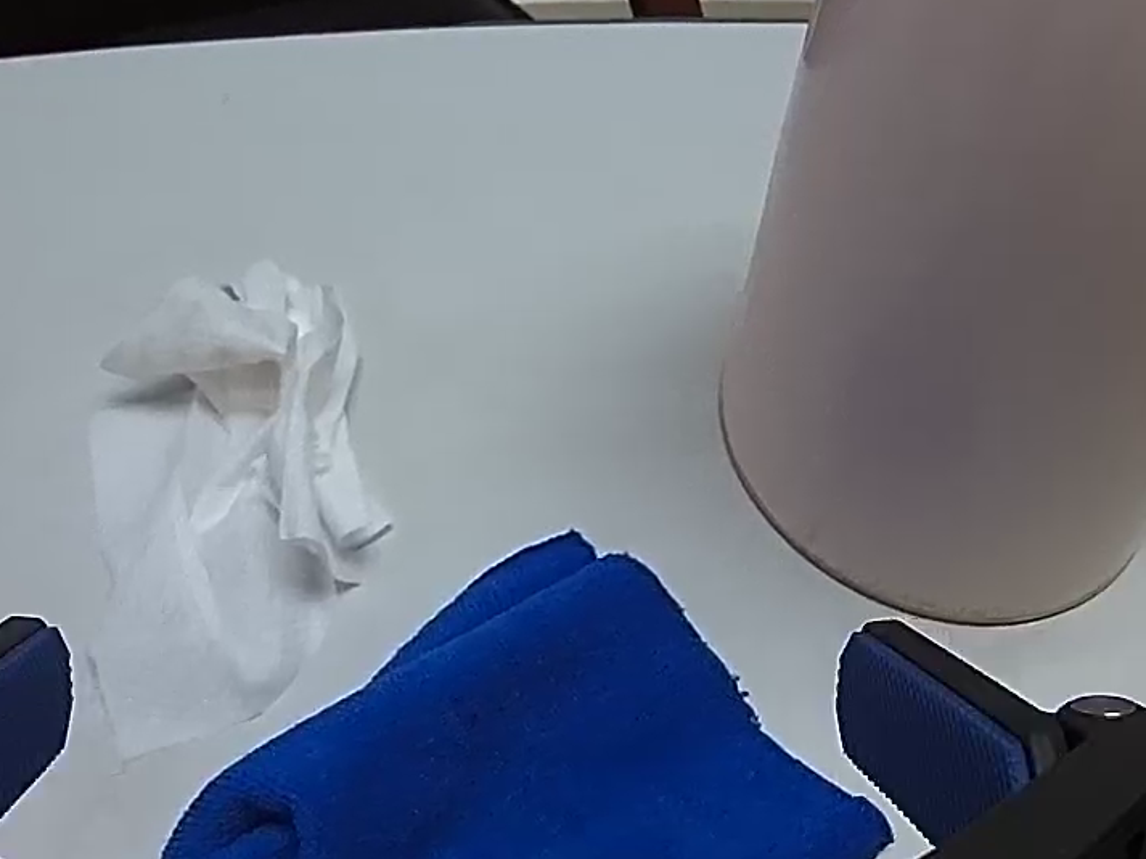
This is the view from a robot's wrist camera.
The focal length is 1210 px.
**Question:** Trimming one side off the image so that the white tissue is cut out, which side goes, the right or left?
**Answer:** left

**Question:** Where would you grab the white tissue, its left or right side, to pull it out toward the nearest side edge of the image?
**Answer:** left

